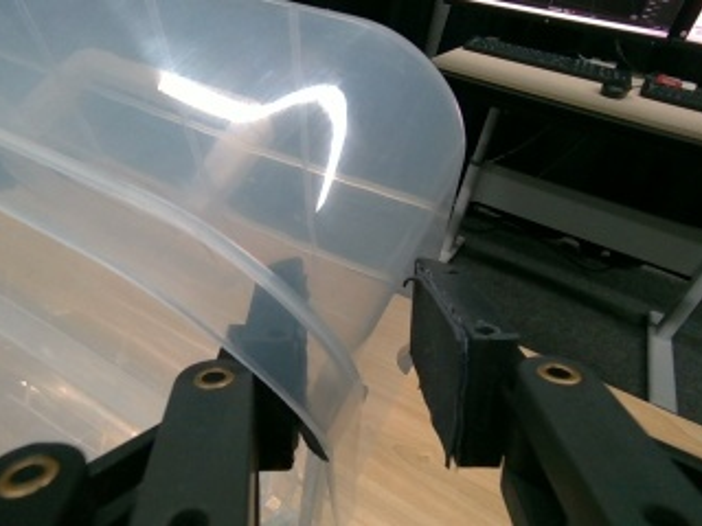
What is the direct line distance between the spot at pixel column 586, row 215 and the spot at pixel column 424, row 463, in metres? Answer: ~1.43 m
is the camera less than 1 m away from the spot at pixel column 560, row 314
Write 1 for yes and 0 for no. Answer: 0
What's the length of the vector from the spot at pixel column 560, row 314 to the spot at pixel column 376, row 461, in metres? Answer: ~1.47 m
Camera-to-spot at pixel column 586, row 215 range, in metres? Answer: ~1.58 m
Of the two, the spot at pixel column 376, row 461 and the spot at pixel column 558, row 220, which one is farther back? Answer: the spot at pixel column 558, row 220
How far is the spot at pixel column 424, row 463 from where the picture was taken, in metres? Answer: ~0.37 m
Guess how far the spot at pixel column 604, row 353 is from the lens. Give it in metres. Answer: ~1.53 m
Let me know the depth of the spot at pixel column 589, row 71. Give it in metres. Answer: ~1.24 m
